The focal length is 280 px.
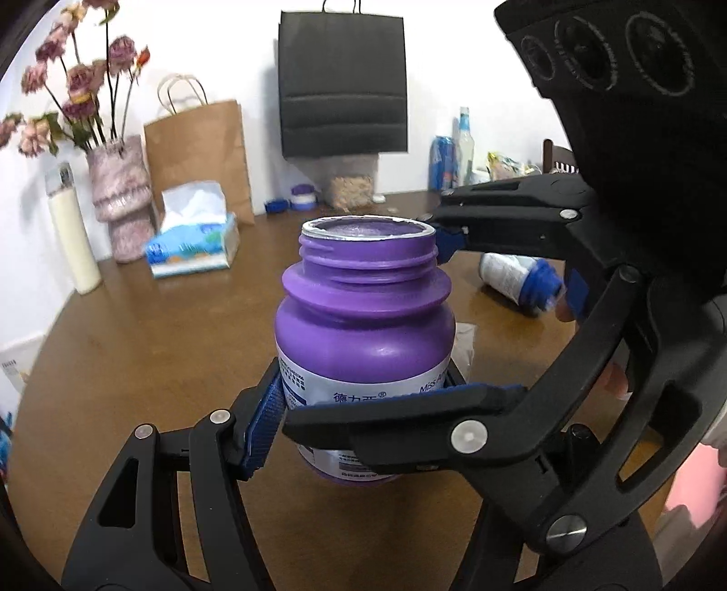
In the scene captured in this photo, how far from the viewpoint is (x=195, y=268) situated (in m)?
0.358

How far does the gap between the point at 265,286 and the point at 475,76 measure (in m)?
0.849

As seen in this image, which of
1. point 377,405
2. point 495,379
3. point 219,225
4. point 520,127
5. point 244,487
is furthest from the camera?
point 520,127

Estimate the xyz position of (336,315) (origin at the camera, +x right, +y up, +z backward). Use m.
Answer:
(-0.006, -0.007, -0.074)

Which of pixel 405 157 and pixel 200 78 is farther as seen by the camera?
pixel 405 157

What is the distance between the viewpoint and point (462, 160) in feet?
2.357

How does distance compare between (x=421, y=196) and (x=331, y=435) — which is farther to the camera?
(x=421, y=196)

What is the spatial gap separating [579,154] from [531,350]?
0.704 feet

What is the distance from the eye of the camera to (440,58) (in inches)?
21.86

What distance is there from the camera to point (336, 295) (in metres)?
0.075

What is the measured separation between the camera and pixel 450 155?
2.280 feet

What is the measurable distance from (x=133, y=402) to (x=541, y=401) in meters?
0.283

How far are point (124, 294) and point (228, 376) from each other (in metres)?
0.275

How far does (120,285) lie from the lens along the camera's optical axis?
0.338 meters

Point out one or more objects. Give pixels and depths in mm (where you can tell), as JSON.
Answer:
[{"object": "white flask", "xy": [71, 227]}, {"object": "tissue box", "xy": [193, 241], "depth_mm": 340}, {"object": "purple open-mouthed bottle", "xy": [364, 337], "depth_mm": 75}, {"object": "brown table", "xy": [136, 328], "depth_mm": 257}, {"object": "blue cap", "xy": [542, 285], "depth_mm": 250}]

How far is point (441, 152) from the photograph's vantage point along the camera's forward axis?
0.694m

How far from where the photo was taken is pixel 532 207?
0.095 metres

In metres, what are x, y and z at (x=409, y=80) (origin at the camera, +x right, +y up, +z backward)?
(0.126, 0.540, -0.572)
